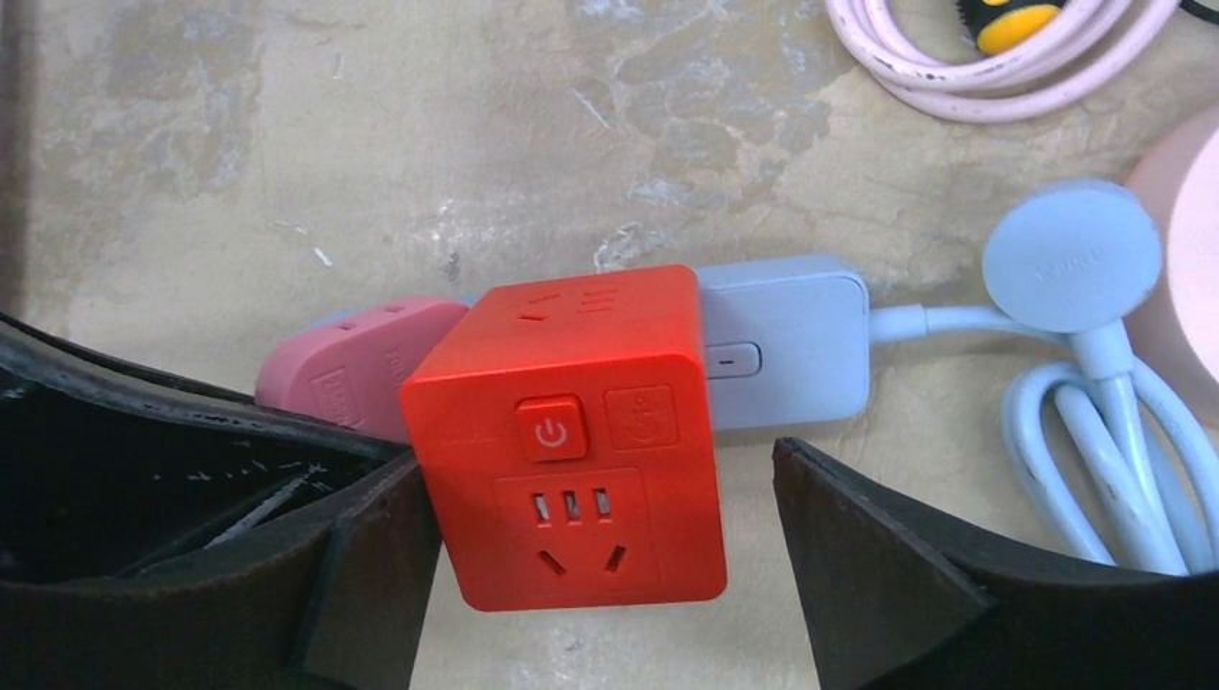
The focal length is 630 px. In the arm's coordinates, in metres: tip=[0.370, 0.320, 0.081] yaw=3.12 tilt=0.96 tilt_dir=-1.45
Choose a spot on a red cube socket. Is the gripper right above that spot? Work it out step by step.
Red cube socket: pixel (557, 408)
Where the gripper would land: (613, 464)
Offset right in the picture ≈ -0.002 m
Offset up in the picture ≈ 0.011 m
Picture right, in the arm's axes = (cos(yaw), sin(yaw)) = (cos(3.12), sin(3.12)) = (-1.000, 0.022)
Picture up, in the arm's axes = (-sin(yaw), cos(yaw)) = (-0.022, -1.000)
Move = offset right × picture right + offset up × picture up = -0.002 × (-1.000, 0.022) + 0.011 × (-0.022, -1.000) = (0.002, -0.011) m
Target = tip + move = (0.370, 0.320) + (0.002, -0.011) = (0.372, 0.309) m
Length of the move = √(0.002² + (-0.011)²) = 0.011 m
Lined up (within 0.02 m)? 0.011 < 0.02, so yes
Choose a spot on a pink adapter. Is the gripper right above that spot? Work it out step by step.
Pink adapter: pixel (1175, 180)
Where the gripper would land: (613, 464)
Offset right in the picture ≈ 0.142 m
Offset up in the picture ≈ 0.071 m
Picture right, in the arm's axes = (cos(yaw), sin(yaw)) = (cos(3.12), sin(3.12)) = (-1.000, 0.022)
Picture up, in the arm's axes = (-sin(yaw), cos(yaw)) = (-0.022, -1.000)
Move = offset right × picture right + offset up × picture up = 0.142 × (-1.000, 0.022) + 0.071 × (-0.022, -1.000) = (-0.144, -0.068) m
Target = tip + move = (0.370, 0.320) + (-0.144, -0.068) = (0.226, 0.252) m
Length of the move = √((-0.144)² + (-0.068)²) = 0.159 m
Lined up (within 0.02 m)? 0.159 ≥ 0.02, so no
